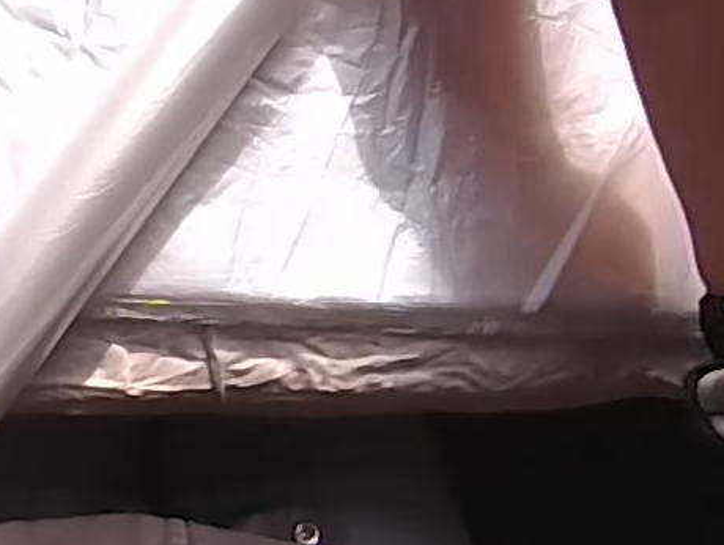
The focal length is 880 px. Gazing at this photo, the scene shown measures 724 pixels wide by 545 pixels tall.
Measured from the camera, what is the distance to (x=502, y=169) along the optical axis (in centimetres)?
37.2

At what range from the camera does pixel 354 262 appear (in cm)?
34.7

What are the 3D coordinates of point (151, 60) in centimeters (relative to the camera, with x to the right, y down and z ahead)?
(-7.4, -7.5, 30.0)

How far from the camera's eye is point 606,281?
1.233 feet

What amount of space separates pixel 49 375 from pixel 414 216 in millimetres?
154

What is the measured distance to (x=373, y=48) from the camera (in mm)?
359

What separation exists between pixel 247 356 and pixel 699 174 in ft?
0.55

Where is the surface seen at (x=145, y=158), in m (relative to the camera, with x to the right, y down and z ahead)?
(-0.074, -0.039, 0.291)

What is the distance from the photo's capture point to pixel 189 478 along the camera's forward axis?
0.45 metres

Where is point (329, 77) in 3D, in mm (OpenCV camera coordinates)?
(-15, -77, 353)

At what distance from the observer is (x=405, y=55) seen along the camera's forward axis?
36.2 cm

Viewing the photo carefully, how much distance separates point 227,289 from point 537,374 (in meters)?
0.14

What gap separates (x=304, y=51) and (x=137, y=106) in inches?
3.29

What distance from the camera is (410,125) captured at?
361mm

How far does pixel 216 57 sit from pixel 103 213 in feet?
0.22

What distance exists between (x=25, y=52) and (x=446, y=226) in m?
0.17

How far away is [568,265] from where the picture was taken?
1.217 feet

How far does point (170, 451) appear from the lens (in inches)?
17.55
